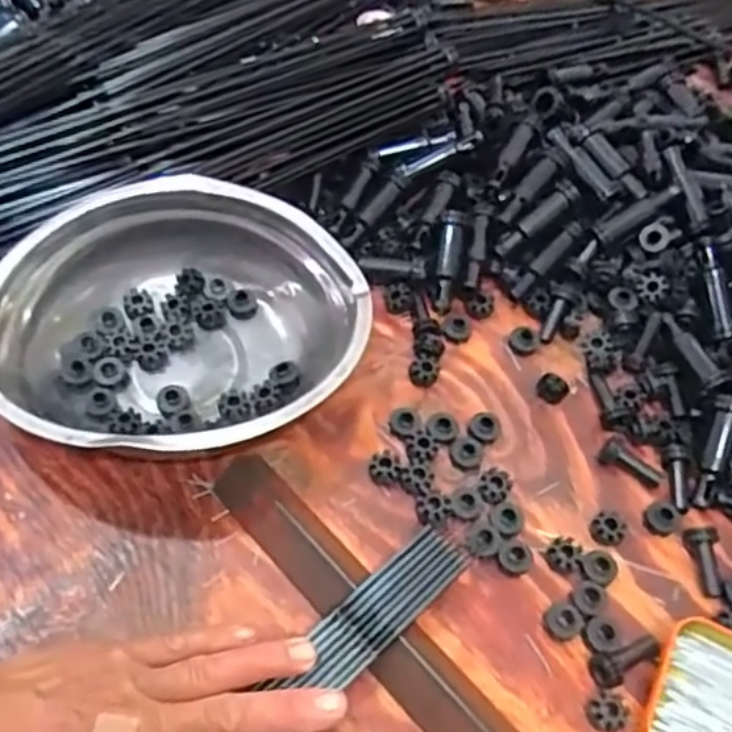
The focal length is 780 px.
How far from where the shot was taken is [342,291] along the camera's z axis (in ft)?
1.562

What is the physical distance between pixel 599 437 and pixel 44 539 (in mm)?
334

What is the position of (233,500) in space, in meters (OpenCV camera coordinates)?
(-0.074, 0.076, 0.435)

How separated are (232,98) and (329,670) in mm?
384

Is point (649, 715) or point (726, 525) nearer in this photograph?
point (649, 715)

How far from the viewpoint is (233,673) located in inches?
14.32

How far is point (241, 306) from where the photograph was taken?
0.512 meters

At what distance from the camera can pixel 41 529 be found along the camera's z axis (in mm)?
426

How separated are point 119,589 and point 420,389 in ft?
0.701

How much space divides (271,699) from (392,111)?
0.407 metres

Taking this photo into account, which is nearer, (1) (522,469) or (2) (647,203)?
(1) (522,469)

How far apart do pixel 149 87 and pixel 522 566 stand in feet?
1.297

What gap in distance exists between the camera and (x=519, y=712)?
39.3 cm

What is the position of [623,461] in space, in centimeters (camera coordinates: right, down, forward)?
(15.5, 5.8, 47.4)

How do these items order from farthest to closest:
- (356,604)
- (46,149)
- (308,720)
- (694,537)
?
(46,149), (694,537), (356,604), (308,720)

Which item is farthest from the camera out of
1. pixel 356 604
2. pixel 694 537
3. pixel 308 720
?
pixel 694 537

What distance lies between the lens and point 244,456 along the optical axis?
453 millimetres

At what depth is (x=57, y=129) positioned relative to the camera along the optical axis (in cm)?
51.7

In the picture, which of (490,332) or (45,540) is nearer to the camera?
(45,540)

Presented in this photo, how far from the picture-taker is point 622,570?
0.441 metres

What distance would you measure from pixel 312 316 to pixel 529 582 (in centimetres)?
20.2

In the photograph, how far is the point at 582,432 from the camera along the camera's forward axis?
1.639 ft

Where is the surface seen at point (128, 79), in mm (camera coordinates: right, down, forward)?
(-164, -196, 541)
